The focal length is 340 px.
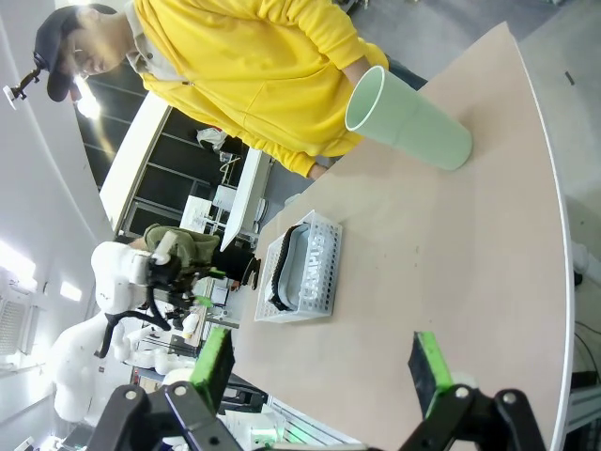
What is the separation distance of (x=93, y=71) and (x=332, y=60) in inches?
22.94

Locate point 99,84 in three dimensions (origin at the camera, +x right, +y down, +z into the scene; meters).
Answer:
(-3.745, -2.760, 5.045)

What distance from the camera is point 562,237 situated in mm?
251

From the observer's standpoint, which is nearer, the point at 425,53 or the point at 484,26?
the point at 484,26

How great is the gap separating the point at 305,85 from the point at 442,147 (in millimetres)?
440

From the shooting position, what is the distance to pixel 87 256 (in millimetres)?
4536

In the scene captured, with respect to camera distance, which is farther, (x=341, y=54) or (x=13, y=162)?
(x=13, y=162)

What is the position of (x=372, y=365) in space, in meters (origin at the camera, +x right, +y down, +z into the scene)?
(0.106, 0.195, 0.467)

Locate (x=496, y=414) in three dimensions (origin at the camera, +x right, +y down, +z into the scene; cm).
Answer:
(6.1, 5.7, 8.2)

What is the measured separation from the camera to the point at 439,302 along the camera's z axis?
1.265 ft

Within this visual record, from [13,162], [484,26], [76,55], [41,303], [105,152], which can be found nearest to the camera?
[76,55]

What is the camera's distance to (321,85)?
0.729 m

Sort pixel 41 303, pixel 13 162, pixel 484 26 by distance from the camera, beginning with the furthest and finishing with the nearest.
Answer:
pixel 41 303 → pixel 13 162 → pixel 484 26

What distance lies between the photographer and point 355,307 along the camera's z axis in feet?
1.853

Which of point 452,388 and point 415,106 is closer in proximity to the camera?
point 452,388

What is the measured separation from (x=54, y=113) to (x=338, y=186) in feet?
9.067

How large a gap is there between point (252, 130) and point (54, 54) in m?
0.550

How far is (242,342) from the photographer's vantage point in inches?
46.04

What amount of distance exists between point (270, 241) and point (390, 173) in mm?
706

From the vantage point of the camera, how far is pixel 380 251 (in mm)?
545

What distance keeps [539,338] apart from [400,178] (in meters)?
0.364

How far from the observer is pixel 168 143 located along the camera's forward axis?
6387 mm

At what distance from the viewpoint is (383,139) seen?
39.8cm
